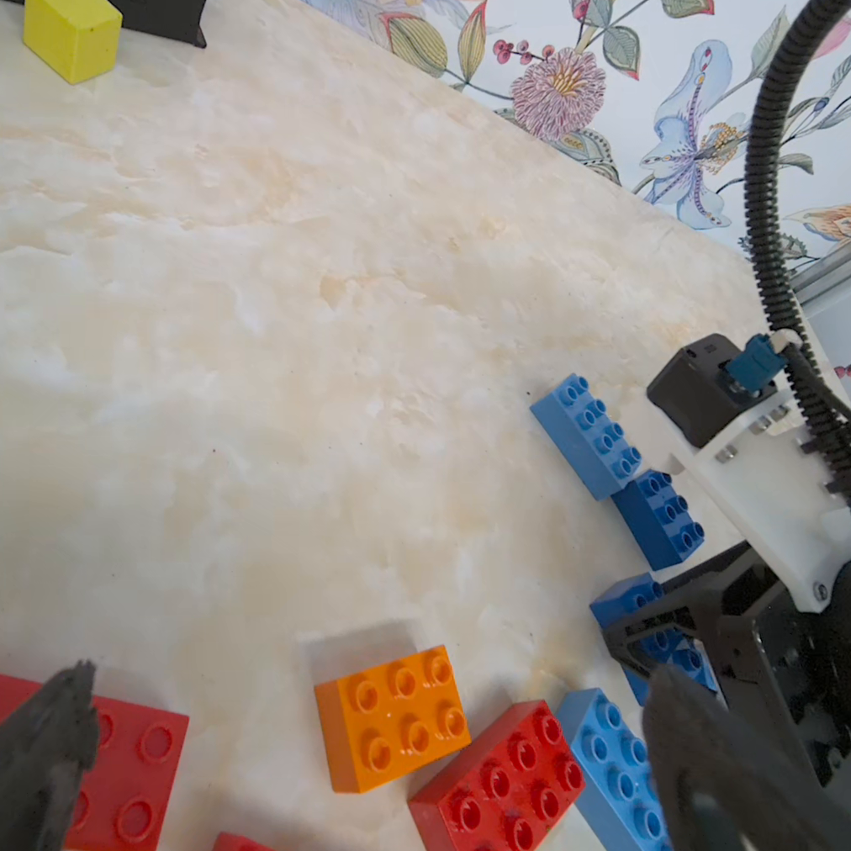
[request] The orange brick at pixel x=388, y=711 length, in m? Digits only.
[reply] 0.049
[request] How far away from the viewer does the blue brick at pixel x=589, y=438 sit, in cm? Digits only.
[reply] 31.8
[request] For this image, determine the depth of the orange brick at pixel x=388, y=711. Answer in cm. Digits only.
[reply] 18.9
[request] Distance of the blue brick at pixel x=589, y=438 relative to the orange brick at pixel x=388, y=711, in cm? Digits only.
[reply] 18.9
